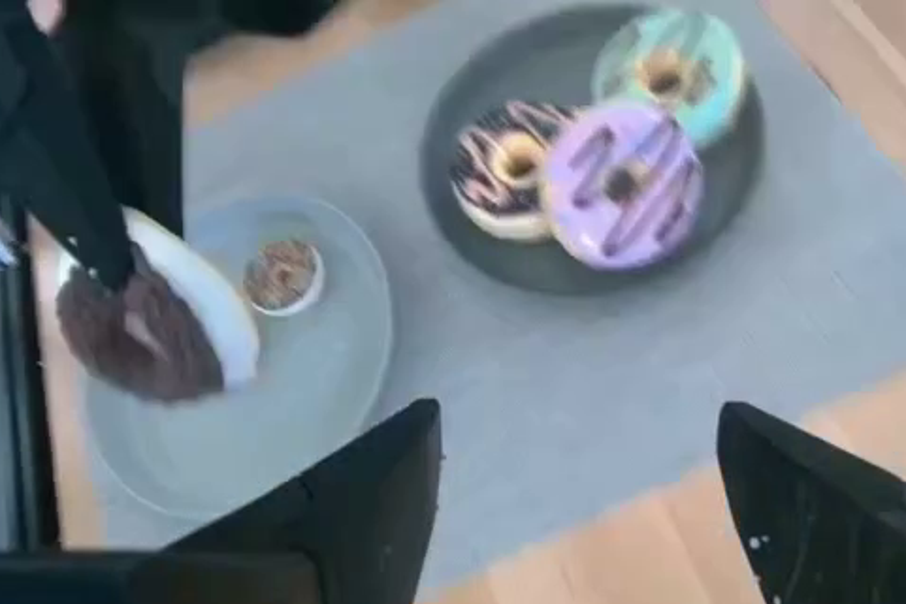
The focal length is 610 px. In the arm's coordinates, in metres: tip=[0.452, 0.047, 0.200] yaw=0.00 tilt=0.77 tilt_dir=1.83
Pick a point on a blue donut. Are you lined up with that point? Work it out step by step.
Blue donut: at (669, 63)
Where the gripper would land, going straight down: (651, 524)
Error right in the image ≈ 0.028 m
Error up in the image ≈ 0.237 m
Image right, in the arm's axes = (cos(yaw), sin(yaw)) = (cos(0.00), sin(0.00)) = (1.000, 0.000)
Image up, in the arm's axes = (-sin(yaw), cos(yaw)) = (0.000, 1.000)
Move = error right × image right + error up × image up = 0.028 × (1.000, 0.000) + 0.237 × (0.000, 1.000) = (0.028, 0.237) m
Goal = tip + move = (0.452, 0.047) + (0.028, 0.237) = (0.480, 0.284) m
Length of the move = √(0.028² + 0.237²) = 0.239 m
Lined up (within 0.02 m)? 0.239 ≥ 0.02, so no
